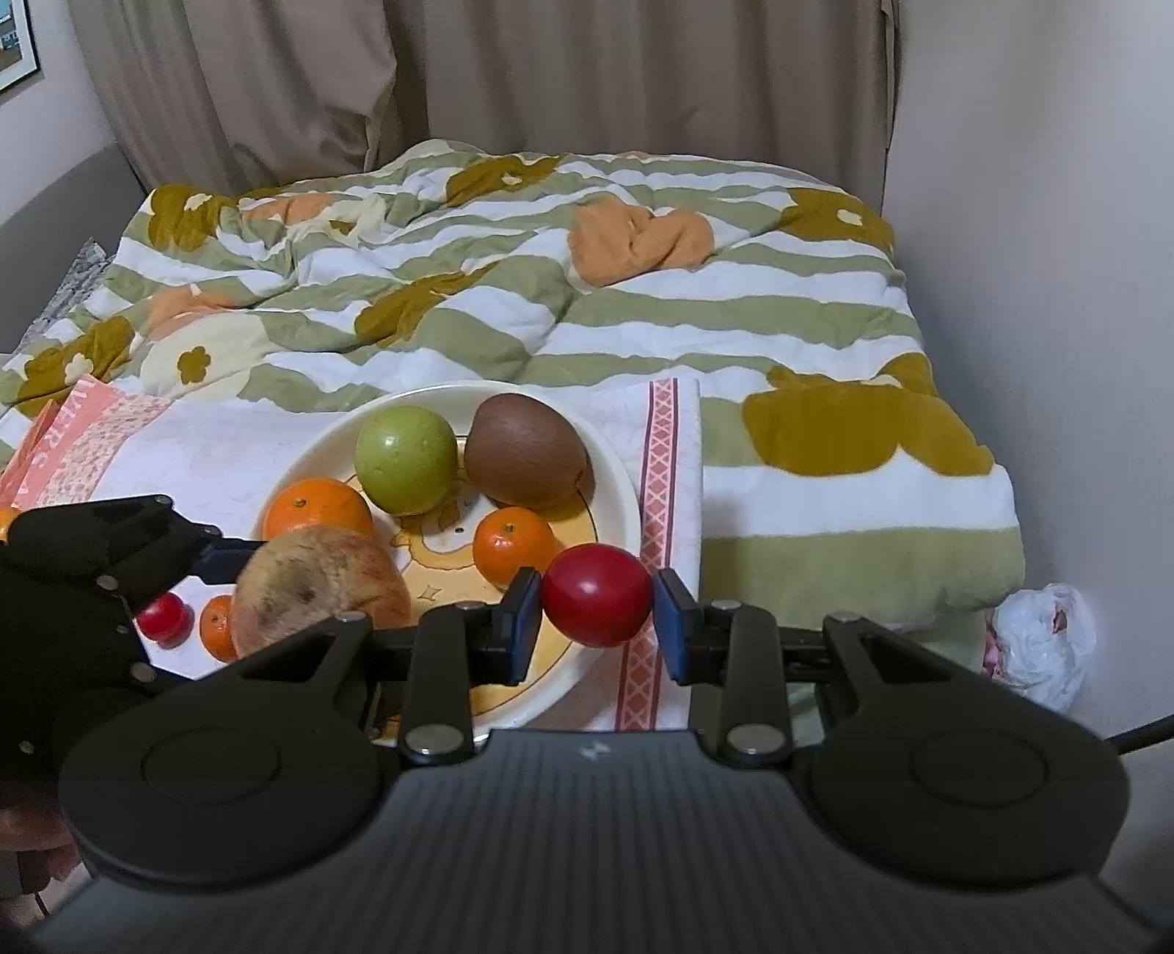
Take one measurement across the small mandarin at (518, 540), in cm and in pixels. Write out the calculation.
Real size: about 3.8 cm
Edge pixels: (476, 568), (547, 522)
Size in the image = sqrt((547 - 476)^2 + (568 - 522)^2) = 85 px
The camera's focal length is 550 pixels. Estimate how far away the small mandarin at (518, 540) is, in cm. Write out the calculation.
Depth = focal length * real size / size in the image = 550 * 3.8 / 85 = 24.6 cm
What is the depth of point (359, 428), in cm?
29.2
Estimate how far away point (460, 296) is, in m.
0.669
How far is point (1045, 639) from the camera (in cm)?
42.0
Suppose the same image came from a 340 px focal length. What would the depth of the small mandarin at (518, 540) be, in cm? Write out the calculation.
Depth = focal length * real size / size in the image = 340 * 3.8 / 85 = 15.2 cm
